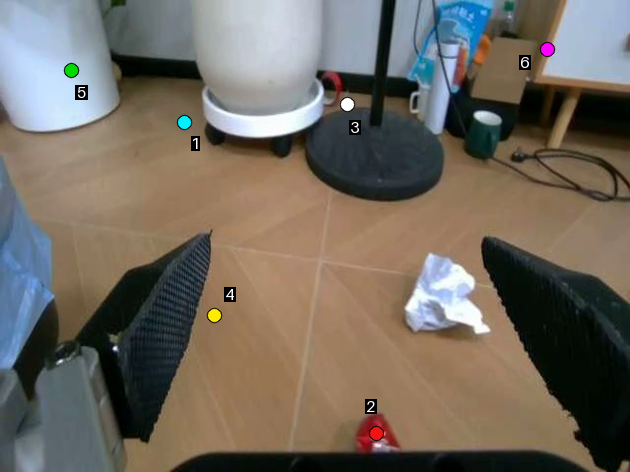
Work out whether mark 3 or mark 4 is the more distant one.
mark 3

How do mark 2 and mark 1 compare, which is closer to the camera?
mark 2

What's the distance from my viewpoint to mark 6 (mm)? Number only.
902

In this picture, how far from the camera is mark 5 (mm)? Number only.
1012

